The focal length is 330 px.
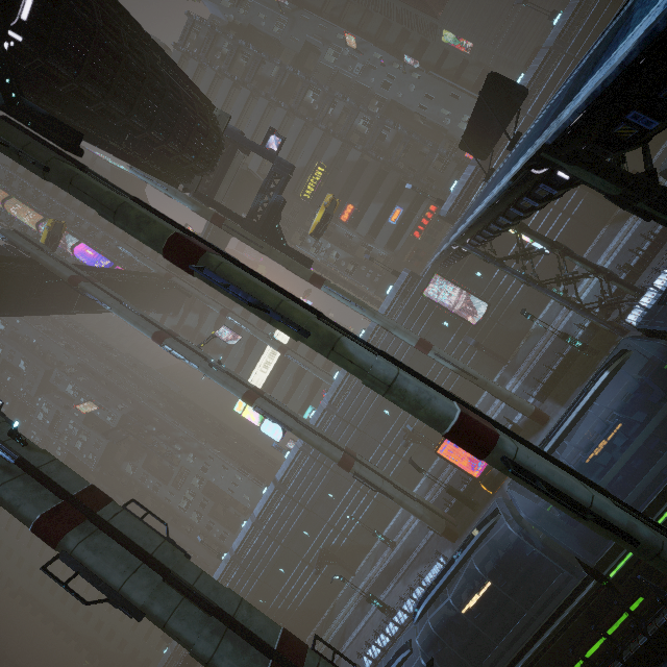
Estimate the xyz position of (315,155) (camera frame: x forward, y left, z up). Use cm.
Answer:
(4581, 251, 2441)

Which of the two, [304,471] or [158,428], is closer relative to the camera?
[304,471]

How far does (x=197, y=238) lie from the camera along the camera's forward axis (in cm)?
1013

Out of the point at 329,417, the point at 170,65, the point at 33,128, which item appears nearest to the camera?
the point at 33,128

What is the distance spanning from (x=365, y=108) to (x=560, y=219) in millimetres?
28625

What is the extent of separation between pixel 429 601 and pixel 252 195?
48382 millimetres

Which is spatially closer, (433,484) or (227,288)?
(227,288)

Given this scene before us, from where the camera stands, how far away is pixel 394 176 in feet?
144

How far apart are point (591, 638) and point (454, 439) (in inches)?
494

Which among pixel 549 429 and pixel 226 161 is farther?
pixel 226 161

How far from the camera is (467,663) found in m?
13.0

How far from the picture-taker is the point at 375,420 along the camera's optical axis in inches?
1487

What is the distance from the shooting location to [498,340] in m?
34.6

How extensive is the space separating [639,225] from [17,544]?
111 m

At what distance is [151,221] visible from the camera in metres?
9.35

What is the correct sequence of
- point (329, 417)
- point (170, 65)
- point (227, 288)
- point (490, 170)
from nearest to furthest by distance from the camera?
point (227, 288) < point (170, 65) < point (490, 170) < point (329, 417)

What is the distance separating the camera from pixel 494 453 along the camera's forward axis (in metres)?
8.17

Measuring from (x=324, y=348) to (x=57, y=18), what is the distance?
48.2ft

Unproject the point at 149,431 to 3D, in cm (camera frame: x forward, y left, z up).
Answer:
(5691, 3139, -1681)

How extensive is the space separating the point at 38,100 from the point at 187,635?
20.6m

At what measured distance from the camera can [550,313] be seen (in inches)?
1247

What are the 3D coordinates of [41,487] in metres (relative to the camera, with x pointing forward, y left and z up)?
(11.91, 10.44, -5.49)

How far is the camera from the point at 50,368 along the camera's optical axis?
62000 mm
